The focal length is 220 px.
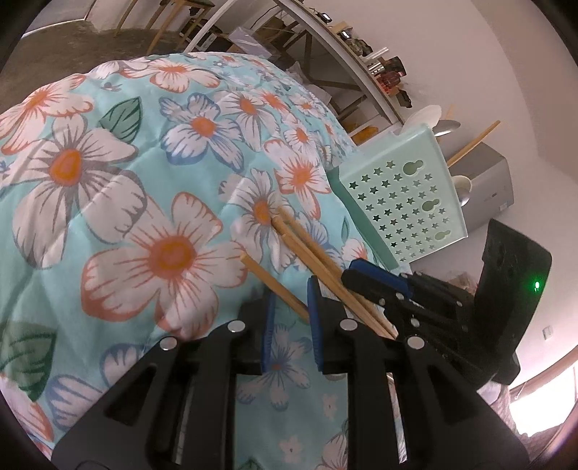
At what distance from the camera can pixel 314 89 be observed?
135.4cm

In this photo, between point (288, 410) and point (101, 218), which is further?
point (288, 410)

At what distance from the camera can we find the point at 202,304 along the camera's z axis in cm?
8.1

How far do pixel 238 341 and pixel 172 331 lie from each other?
2.5 cm

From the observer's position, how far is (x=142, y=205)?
0.247 feet

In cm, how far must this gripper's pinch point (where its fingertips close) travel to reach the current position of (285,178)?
8.3

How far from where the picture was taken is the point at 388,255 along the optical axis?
0.987ft

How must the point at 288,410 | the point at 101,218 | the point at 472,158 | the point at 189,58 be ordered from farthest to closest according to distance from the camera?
the point at 472,158 > the point at 189,58 > the point at 288,410 > the point at 101,218

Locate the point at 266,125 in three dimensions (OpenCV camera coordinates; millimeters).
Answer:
(-20, -87, 170)

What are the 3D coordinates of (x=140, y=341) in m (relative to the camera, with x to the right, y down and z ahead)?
(-0.051, 0.038, 0.056)

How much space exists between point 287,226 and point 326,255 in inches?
1.63

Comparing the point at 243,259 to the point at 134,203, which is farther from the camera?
the point at 243,259

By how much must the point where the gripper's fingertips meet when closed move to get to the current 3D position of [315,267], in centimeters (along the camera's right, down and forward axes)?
(1.7, -0.9, 1.9)

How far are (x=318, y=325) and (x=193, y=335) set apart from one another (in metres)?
0.050

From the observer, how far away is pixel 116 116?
7.4 centimetres

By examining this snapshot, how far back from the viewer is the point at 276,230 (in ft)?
0.453

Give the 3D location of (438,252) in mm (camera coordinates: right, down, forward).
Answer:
(1629, 244, 2041)

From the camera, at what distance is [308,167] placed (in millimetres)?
191

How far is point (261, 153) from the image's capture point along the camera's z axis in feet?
0.517

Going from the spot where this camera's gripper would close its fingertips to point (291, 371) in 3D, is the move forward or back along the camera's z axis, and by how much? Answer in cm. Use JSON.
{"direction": "back", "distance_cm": 3.3}

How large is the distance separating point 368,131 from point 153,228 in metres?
2.156

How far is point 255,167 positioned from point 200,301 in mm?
95

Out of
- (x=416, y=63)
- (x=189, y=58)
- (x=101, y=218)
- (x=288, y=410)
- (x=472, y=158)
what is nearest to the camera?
(x=101, y=218)

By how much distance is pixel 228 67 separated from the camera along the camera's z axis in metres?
0.209

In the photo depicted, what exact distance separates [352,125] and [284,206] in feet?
6.578

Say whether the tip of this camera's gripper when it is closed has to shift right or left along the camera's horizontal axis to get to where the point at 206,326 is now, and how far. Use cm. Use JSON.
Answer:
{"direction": "left", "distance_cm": 3.3}

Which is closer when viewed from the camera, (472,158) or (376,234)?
(376,234)
